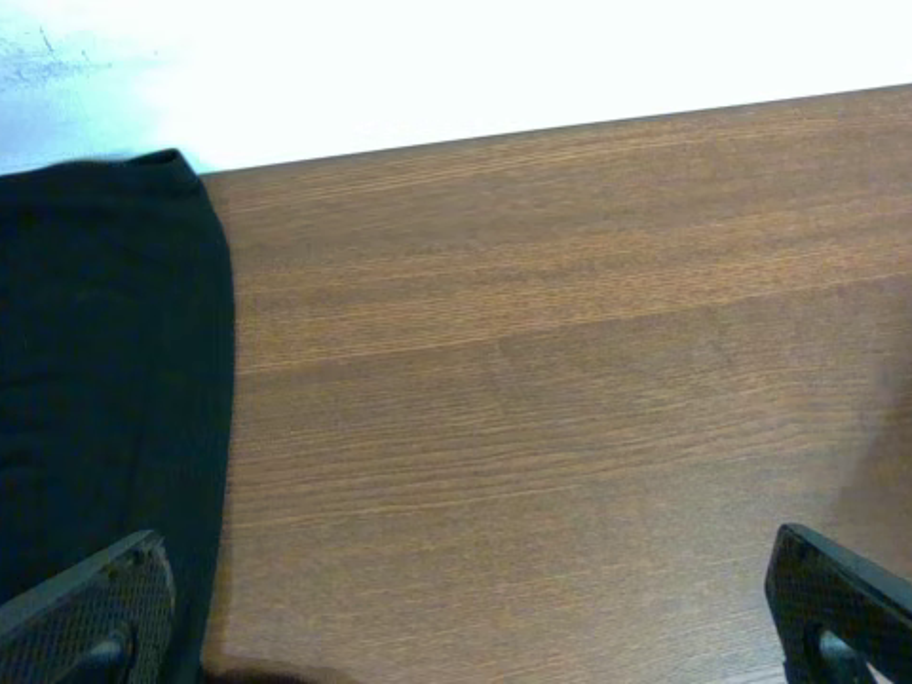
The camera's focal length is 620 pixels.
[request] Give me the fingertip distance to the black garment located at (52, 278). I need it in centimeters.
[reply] roughly 42.9 cm
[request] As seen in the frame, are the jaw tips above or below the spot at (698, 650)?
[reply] above
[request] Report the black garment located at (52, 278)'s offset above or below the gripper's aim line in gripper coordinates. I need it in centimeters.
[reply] down 6.9 cm
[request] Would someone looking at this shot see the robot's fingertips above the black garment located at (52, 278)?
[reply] no
